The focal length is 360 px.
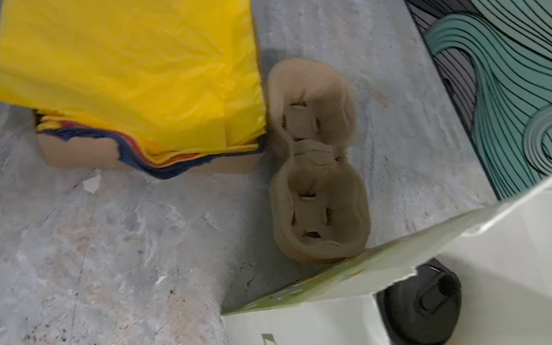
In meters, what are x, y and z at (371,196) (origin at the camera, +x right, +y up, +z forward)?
(0.133, -0.034, 0.501)

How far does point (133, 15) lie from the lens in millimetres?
416

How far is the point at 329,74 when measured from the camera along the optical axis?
1.471 feet

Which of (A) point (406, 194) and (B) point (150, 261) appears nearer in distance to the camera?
(B) point (150, 261)

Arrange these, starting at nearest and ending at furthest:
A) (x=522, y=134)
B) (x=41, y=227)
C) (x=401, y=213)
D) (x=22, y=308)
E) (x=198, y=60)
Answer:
(x=22, y=308)
(x=41, y=227)
(x=198, y=60)
(x=401, y=213)
(x=522, y=134)

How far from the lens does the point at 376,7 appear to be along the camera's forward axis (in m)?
0.647

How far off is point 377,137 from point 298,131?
0.493 feet

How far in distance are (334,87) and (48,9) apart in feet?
0.968

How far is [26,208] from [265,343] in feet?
0.855

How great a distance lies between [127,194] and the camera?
0.385 metres

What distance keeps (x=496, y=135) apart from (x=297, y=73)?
43.8 centimetres

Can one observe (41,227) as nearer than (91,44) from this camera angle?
Yes

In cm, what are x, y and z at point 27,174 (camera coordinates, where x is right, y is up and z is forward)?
(-23.6, -0.5, 35.9)

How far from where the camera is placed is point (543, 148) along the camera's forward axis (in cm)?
60.1

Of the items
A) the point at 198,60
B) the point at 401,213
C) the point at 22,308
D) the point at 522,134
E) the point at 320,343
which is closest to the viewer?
the point at 320,343

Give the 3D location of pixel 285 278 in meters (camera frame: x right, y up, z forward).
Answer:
(0.011, -0.118, 0.410)

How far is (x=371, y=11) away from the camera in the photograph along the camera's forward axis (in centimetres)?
63.8

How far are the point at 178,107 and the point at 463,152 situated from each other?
46.3cm

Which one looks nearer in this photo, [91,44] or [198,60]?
[91,44]

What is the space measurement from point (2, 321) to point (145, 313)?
0.115m

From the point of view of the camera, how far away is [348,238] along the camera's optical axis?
402mm

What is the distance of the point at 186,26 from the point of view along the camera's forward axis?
436mm

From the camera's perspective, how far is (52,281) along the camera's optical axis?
1.085 ft
